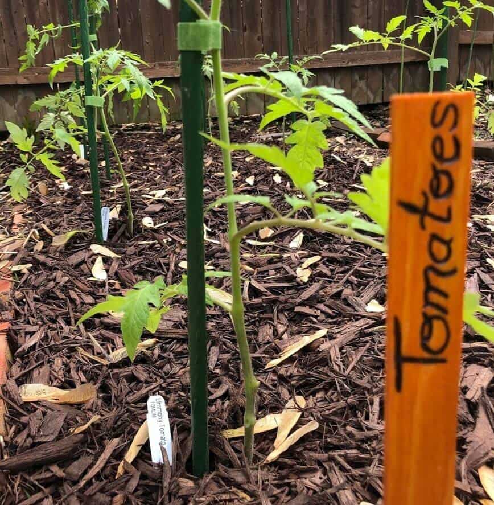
Distance between the plant branch at 311,226 and the fallen wood chip at 57,393 please

0.470 metres.

What depth would a depth sensor at the camera report for the plant branch at 311,226?

0.645 metres.

Quick one: depth of the white plastic plant tag at 159,428?

0.872 metres.

Which is closer: pixel 456,333, the fallen wood chip at 57,393?

Pixel 456,333.

What's the distance from my viewpoint to pixel 396,417?

0.593 metres.

What is the depth value of pixel 293,319?

1.147 metres.

How far back from the lens is pixel 181,349?

1.083 metres.

need distance pixel 396,417 to the white plastic plant tag at 159,428

0.345 metres.

